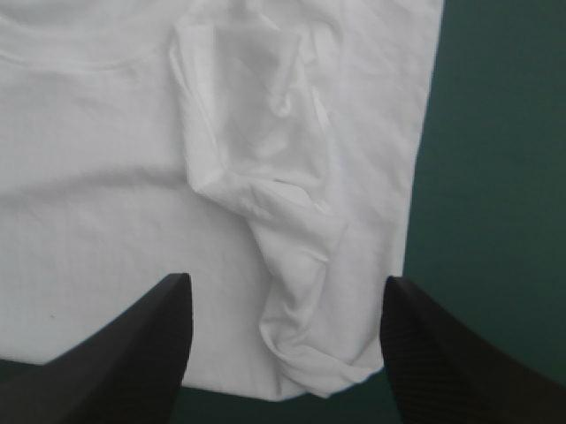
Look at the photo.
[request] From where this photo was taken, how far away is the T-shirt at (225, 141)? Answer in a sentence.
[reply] It's about 247 mm away.
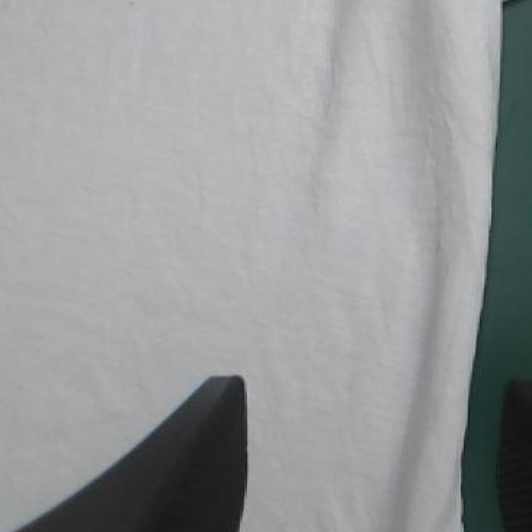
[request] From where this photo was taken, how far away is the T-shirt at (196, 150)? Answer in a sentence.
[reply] It's about 322 mm away.
